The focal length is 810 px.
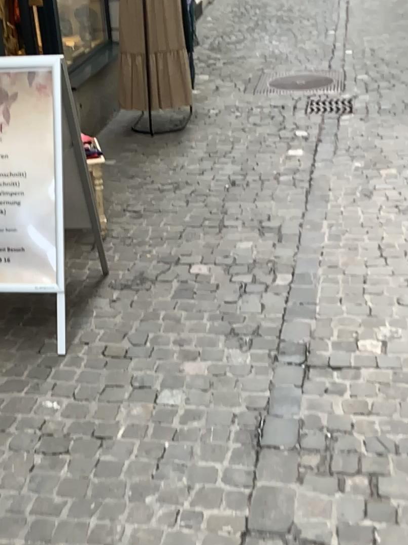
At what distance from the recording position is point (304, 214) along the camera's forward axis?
4.47 meters

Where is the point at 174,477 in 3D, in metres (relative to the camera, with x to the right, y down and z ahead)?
(-0.09, 0.63, 2.46)

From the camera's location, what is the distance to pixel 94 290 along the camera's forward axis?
3.73 m

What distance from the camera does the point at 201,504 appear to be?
2339 mm

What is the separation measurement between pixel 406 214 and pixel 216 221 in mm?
1023

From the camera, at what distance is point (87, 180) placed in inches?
151

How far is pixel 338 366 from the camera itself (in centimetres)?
303

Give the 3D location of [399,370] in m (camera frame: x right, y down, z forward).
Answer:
(0.71, 0.36, 2.98)

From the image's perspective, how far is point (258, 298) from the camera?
11.8ft

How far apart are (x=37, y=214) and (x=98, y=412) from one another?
85cm

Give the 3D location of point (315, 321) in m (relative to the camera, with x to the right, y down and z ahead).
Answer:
(0.46, 0.20, 3.37)

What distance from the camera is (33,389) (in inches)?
117

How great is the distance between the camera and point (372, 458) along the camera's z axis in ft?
8.22

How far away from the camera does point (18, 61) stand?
10.5ft
